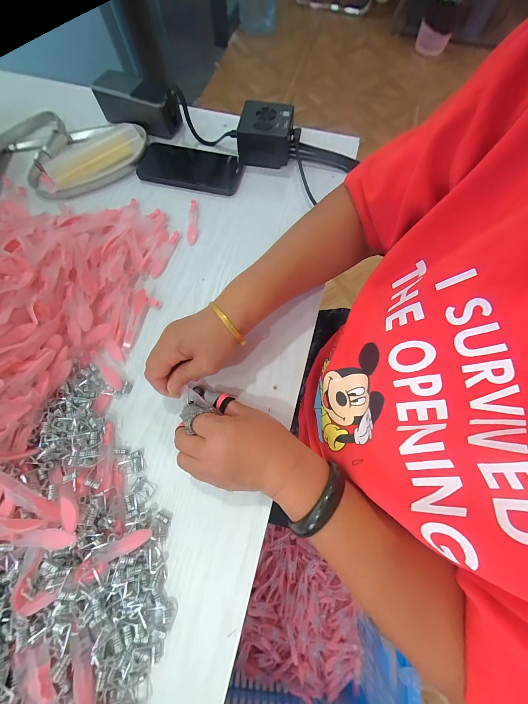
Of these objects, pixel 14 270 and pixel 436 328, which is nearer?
pixel 436 328

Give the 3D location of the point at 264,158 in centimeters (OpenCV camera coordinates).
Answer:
(0.1, -30.2, 40.5)

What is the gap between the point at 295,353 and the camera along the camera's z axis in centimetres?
31.8

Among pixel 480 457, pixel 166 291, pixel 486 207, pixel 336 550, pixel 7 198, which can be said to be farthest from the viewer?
pixel 7 198

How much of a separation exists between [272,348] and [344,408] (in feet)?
0.353

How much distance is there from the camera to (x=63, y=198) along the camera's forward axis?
0.400 metres

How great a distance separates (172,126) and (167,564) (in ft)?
2.005

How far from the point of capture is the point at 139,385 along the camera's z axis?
306 mm

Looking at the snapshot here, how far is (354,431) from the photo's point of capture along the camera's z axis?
0.269 meters

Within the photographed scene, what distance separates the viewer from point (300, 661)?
0.658m

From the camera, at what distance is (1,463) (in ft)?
0.806

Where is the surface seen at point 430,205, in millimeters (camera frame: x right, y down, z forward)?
(138, -121, 215)

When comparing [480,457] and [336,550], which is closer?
[480,457]

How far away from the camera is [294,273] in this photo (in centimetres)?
27.5

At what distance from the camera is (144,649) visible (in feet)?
0.749

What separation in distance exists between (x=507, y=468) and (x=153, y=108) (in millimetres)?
590

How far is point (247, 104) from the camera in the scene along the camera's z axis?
402mm

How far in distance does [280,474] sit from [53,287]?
317 mm

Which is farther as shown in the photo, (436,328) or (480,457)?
(436,328)

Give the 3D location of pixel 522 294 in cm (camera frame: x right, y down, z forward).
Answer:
(15.7, -3.5, 15.8)

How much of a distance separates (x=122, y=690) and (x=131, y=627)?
43 mm

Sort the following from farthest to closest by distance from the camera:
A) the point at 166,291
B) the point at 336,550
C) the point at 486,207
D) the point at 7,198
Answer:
the point at 7,198 > the point at 166,291 > the point at 336,550 > the point at 486,207

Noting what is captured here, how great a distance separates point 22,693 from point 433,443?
0.370 m
